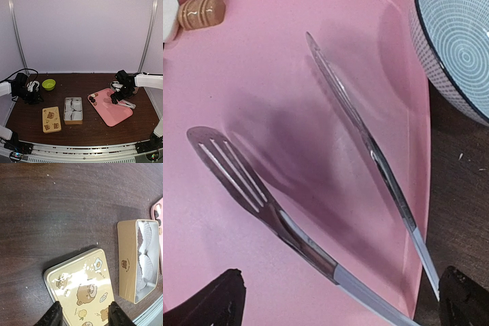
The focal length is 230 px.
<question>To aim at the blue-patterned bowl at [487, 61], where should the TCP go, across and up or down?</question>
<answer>right by 3.9 in, up by 3.9 in</answer>
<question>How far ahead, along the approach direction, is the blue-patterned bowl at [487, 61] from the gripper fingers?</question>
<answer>3.1 in</answer>
